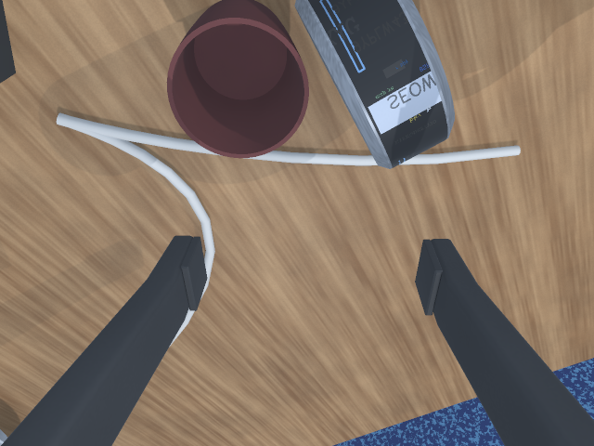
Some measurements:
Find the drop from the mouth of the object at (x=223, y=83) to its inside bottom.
roughly 6.1 cm
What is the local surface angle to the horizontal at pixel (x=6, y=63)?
roughly 90°
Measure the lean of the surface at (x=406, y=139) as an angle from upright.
roughly 67°
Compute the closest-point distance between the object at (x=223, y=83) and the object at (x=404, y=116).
roughly 0.7 cm
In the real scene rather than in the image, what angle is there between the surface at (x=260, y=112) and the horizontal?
roughly 88°
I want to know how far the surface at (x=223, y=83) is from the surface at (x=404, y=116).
roughly 10.6 cm
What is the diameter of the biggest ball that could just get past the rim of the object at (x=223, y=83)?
roughly 5.0 cm
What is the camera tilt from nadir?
roughly 36°
